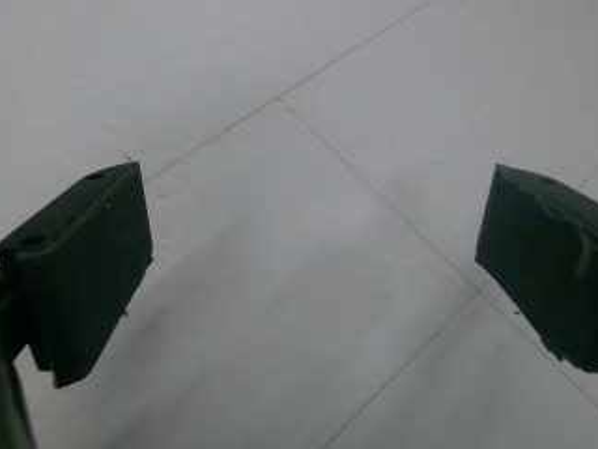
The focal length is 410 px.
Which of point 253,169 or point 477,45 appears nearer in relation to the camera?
point 253,169

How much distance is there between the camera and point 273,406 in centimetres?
10.4

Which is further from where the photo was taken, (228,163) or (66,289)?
(228,163)

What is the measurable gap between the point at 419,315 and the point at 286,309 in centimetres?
3.8

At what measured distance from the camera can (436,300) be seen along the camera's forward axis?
0.395 feet

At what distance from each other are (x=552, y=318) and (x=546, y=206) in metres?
0.021

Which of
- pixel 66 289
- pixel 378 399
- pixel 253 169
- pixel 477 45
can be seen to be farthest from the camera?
pixel 477 45

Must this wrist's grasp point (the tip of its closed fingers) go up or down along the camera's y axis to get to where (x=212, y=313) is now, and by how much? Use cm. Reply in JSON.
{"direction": "down", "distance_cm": 2.9}

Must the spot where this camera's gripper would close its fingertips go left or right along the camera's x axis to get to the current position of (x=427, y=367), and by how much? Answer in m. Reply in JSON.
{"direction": "right", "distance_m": 0.033}

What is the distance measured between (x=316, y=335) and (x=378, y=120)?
0.080m

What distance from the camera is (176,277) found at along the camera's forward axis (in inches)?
4.67

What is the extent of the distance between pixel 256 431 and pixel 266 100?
0.107 meters

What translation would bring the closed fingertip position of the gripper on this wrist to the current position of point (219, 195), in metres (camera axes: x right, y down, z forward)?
(-0.027, -0.005, 0.023)

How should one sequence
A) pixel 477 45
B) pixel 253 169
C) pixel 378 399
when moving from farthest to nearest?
pixel 477 45
pixel 253 169
pixel 378 399

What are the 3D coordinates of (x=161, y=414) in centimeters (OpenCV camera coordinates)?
(-3.6, 4.9, 10.4)

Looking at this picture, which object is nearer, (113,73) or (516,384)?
(516,384)

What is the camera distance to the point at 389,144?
143mm

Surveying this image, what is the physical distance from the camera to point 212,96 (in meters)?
0.147

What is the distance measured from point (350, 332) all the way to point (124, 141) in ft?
0.318

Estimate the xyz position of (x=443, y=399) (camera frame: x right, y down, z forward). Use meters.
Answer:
(0.039, 0.047, 0.109)

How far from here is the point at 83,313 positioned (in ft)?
0.233

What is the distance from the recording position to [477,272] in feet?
0.409

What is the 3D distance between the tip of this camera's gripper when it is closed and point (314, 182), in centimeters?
2.8

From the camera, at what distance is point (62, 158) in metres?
0.133

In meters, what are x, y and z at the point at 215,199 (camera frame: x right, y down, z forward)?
(-0.027, -0.008, 0.130)

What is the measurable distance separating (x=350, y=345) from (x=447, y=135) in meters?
0.083

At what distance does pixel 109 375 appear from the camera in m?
0.107
